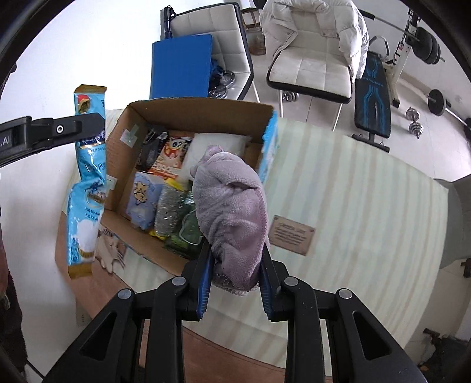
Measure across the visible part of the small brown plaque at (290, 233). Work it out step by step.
Real size ≈ 5.1 cm
Edges: (285, 249), (295, 221)
Size in pixels = √((295 − 285)² + (249 − 221)²) = 30 px
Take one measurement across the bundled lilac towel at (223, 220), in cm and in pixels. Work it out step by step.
Real size ≈ 4.1 cm
Edges: (198, 225), (267, 214)
Size in pixels = √((267 − 198)² + (225 − 214)²) = 70 px
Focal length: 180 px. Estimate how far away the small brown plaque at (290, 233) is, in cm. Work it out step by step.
Depth = focal length × real size / size in pixels = 180 × 5.1 / 30 = 30.6 cm
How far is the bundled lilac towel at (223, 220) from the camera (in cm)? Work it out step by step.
Depth = focal length × real size / size in pixels = 180 × 4.1 / 70 = 10.5 cm
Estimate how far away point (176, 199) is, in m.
0.295
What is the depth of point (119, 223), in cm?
31.8
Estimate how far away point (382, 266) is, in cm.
23.5
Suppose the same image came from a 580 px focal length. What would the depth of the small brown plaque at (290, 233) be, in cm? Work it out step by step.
Depth = focal length × real size / size in pixels = 580 × 5.1 / 30 = 98.6 cm
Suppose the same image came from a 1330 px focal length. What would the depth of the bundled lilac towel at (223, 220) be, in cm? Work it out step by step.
Depth = focal length × real size / size in pixels = 1330 × 4.1 / 70 = 77.9 cm
